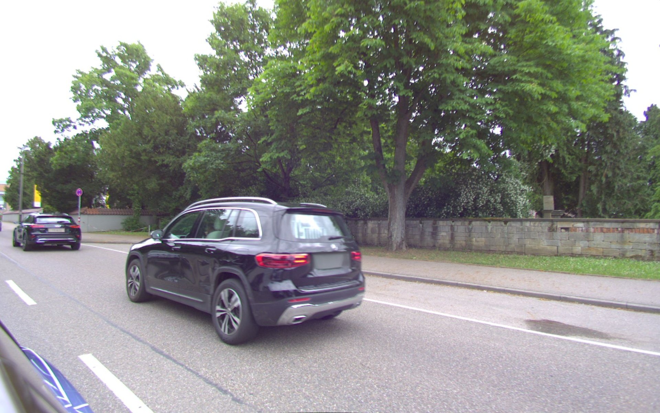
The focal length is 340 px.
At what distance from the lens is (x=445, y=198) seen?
1601cm

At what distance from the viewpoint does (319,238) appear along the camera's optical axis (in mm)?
3631

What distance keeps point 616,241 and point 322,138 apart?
1165cm

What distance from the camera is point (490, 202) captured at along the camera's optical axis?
14168 mm

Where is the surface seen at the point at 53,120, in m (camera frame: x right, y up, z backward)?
(-21.37, 6.44, -27.02)

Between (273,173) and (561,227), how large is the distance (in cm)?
1565

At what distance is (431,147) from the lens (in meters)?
12.2

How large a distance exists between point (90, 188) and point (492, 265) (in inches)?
1252

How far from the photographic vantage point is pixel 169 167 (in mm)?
23517

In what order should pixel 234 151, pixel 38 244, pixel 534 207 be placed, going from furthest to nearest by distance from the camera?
pixel 234 151
pixel 534 207
pixel 38 244

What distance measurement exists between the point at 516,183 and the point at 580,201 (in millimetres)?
13976

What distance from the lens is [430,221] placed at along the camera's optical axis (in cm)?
1461

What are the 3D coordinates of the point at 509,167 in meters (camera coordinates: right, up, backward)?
(6.62, 1.32, -12.27)

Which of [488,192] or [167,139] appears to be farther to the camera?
[167,139]

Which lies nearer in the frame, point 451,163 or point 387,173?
point 387,173

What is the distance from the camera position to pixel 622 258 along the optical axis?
10.5 metres

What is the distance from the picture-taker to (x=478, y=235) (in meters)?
13.5

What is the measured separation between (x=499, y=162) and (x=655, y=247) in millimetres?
5444

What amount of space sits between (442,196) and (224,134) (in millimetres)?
15450

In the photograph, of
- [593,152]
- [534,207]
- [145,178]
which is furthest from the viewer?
[145,178]

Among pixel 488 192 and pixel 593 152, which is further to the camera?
pixel 593 152

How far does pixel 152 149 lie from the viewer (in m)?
22.3

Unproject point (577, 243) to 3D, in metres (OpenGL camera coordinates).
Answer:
(8.47, -1.23, -11.51)
